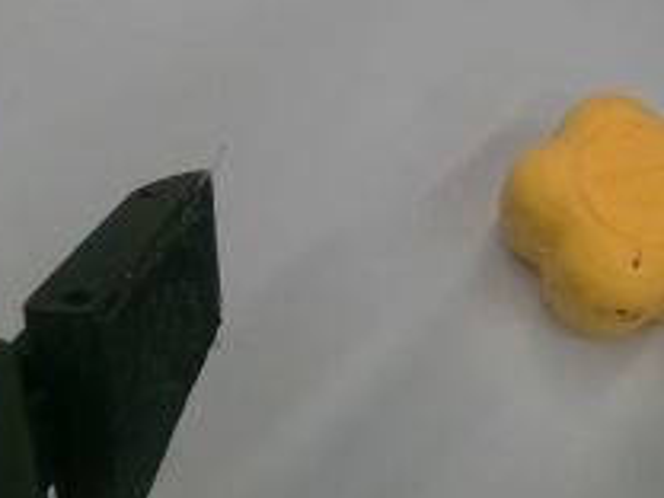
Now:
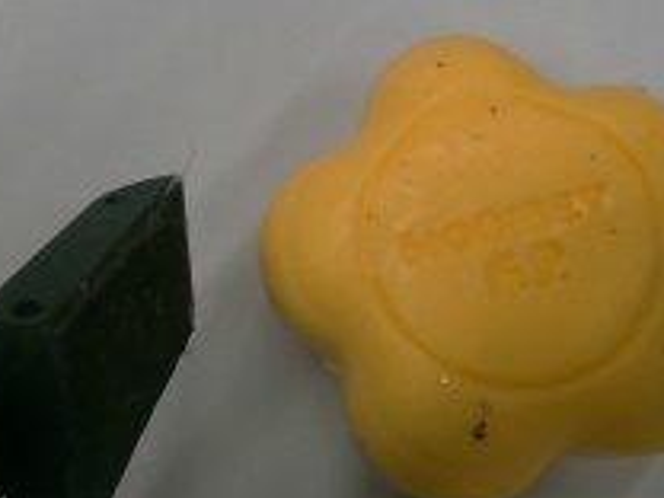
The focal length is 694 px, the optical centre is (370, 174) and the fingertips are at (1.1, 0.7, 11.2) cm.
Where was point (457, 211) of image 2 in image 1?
[621, 168]
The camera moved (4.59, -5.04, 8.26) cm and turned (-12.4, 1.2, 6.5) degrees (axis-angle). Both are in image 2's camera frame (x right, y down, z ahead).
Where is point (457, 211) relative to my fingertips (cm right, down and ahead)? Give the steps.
Same point in image 1: (621, 168)
Lens distortion: small
Corrected for the turn = (621, 168) rotated by (12.4, -1.2, -6.5) degrees = (601, -13)
Disparity in y = -13 − 211 = -224 px
Pixels from centre = -13 − 174 = -187 px
Depth = (focal length × move down − pixels from centre × move ahead) / disparity = (694 × (-5.04) − (-187) × 8.26) / (-224) = (-3497.76 − (-1544.62)) / (-224) = -1953.14 / (-224) = 8.7 cm
Right of the camera = (x − centre x) × depth / focal length = (457 − 370) × 8.7 / 694 = 1.1 cm
Down from the camera = (y − centre y) × depth / focal length = (211 − 174) × 8.7 / 694 = 0.5 cm
From the fingertips = (right, down, depth) − fingertips = (1.1, 0.5, 8.7) − (1.1, 0.7, 11.2) = (0.0, -0.2, -2.5) cm
If I closed now, would that point be between the fingertips? yes
